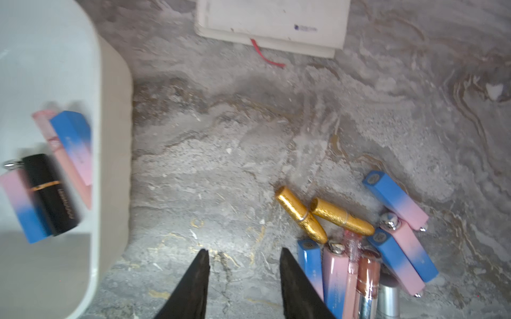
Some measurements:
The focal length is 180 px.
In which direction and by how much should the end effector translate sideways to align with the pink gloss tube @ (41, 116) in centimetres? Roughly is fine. 20 centimetres left.
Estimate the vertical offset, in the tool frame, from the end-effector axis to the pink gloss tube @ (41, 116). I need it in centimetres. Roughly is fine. 4 centimetres up.
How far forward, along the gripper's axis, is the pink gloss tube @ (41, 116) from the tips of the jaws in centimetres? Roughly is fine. 11 centimetres.
